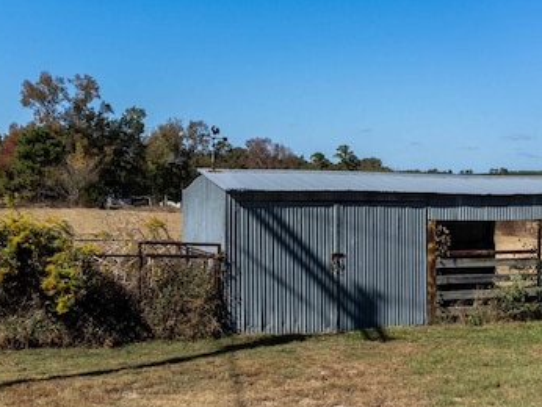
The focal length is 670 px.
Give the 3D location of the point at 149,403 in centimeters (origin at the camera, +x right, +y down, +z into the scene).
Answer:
(-124, 208, 710)

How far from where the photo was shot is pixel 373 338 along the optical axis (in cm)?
1094

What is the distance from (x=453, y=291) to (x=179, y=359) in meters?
5.60

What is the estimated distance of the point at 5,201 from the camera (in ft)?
39.7

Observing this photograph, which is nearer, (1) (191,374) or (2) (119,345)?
(1) (191,374)

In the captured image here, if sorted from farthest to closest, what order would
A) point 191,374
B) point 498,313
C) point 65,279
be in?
point 498,313 > point 65,279 > point 191,374

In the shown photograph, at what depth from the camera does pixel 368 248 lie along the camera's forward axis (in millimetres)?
11985

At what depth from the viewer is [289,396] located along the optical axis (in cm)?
730

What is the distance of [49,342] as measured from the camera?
10180mm

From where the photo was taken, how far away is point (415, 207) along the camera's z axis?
12275 millimetres

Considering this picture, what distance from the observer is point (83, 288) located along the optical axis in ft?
33.9

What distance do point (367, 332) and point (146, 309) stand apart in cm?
373

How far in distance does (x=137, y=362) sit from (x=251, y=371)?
165 cm

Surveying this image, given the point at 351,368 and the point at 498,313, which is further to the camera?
the point at 498,313

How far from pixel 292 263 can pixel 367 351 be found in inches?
93.0

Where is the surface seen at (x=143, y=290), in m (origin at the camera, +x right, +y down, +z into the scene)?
(-1.97, 1.37, 10.80)

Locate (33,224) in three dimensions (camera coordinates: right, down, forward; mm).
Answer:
(-3487, 326, 10475)

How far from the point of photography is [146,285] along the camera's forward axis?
1084 centimetres

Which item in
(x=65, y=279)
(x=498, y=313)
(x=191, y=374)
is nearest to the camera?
(x=191, y=374)

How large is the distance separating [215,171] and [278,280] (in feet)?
10.8

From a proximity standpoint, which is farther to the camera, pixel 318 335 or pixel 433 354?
pixel 318 335

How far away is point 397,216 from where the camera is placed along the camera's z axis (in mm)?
12191

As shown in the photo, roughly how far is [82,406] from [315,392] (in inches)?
96.1
